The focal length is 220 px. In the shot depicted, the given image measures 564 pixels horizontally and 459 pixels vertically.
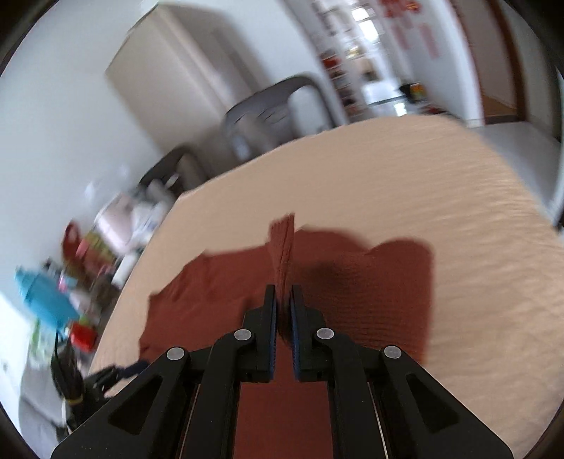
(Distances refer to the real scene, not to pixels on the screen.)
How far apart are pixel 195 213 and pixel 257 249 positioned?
0.33 metres

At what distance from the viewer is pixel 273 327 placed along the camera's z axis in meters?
0.08

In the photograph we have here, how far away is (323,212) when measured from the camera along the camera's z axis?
0.29 metres

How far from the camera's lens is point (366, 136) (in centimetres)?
38.0

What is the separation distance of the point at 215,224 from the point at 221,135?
80.8 centimetres

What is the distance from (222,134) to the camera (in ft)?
3.37

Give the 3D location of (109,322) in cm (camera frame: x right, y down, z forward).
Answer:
(-44.5, 21.9, 41.0)

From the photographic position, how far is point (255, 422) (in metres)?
0.13

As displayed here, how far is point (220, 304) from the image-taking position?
260 millimetres

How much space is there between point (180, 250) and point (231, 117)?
540 millimetres

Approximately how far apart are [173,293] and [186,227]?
0.23 metres

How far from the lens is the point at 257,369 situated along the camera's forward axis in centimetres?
6.3

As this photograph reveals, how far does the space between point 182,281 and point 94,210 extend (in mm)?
756

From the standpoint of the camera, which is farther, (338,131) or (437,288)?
(338,131)

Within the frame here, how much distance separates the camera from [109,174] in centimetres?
75.5

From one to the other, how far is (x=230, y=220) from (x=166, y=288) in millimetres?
177

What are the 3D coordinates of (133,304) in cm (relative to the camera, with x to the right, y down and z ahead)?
(-33.3, 15.1, 40.0)

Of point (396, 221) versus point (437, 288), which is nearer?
point (437, 288)

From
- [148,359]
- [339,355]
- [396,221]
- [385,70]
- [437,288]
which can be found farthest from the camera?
[385,70]

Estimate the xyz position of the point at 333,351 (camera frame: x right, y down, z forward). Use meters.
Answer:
(0.018, 0.038, 0.065)

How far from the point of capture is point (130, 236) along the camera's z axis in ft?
2.08

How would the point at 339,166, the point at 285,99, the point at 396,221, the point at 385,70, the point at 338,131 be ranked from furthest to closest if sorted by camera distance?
the point at 385,70 > the point at 285,99 > the point at 338,131 > the point at 339,166 > the point at 396,221

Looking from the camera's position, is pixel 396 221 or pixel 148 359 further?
pixel 148 359
